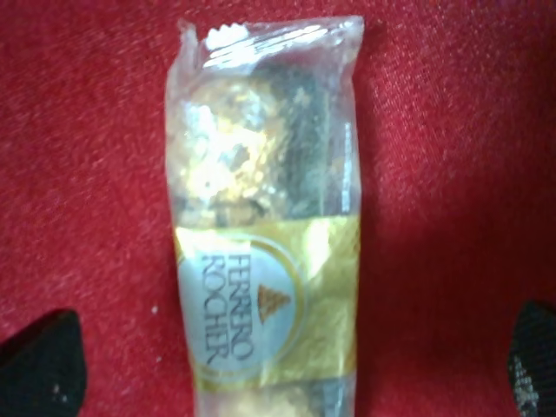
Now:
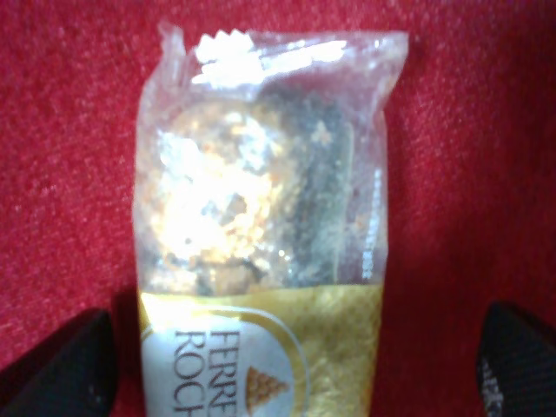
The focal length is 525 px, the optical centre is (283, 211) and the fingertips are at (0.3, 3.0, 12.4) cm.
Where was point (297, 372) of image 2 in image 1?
[297, 288]
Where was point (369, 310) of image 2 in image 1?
[350, 236]
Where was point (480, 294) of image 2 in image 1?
[448, 230]
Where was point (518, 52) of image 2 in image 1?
[461, 26]
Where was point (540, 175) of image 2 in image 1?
[489, 126]
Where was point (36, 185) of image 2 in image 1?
[87, 159]
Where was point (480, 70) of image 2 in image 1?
[432, 44]
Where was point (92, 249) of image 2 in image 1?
[133, 209]
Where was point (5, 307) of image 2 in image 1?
[66, 260]
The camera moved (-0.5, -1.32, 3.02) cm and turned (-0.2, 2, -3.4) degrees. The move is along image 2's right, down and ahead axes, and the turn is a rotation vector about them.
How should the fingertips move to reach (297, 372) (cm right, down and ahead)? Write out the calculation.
Same point in image 1: (297, 288)
Lens distortion: small
Corrected for the turn = (297, 288) rotated by (0.2, -2, 3.4) degrees = (274, 286)
Parallax in y = 286 - 372 = -86 px
Pixels from centre = 286 - 211 = 75 px
Depth = (focal length · move down - pixels from centre · move ahead) / parallax = (525 · (-1.32) - 75 · 3.02) / (-86) = (-693 - 226.5) / (-86) = -919.5 / (-86) = 10.7 cm
Right of the camera = (x - centre x) · depth / focal length = (297 - 283) · 10.7 / 525 = 0.3 cm
Down from the camera = (y - centre y) · depth / focal length = (372 - 211) · 10.7 / 525 = 3.3 cm
Offset = (right, down, depth) - fingertips = (0.3, 3.3, 10.7) - (0.3, 3.0, 12.4) = (0.0, 0.3, -1.7) cm
Between the fingers? yes
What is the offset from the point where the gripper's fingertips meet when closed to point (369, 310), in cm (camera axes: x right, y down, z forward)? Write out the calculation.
Same point in image 1: (350, 236)
Lens distortion: small
Corrected for the turn = (350, 236) rotated by (0.2, -2, 3.4) degrees = (330, 237)
Parallax in y = 237 - 310 = -73 px
Pixels from centre = 237 - 211 = 26 px
Depth = (focal length · move down - pixels from centre · move ahead) / parallax = (525 · (-1.32) - 26 · 3.02) / (-73) = (-693 - 78.52) / (-73) = -771.52 / (-73) = 10.6 cm
Right of the camera = (x - centre x) · depth / focal length = (369 - 283) · 10.6 / 525 = 1.7 cm
Down from the camera = (y - centre y) · depth / focal length = (310 - 211) · 10.6 / 525 = 2.0 cm
Offset = (right, down, depth) - fingertips = (1.7, 2.0, 10.6) - (0.3, 3.0, 12.4) = (1.4, -1.0, -1.8) cm
Between the fingers? maybe
